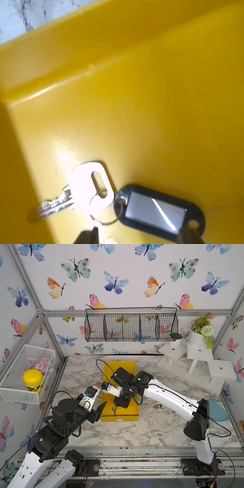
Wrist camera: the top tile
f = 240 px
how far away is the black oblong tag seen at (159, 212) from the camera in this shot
124mm
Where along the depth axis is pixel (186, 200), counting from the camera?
126mm
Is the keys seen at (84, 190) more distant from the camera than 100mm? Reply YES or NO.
YES
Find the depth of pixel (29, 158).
135mm
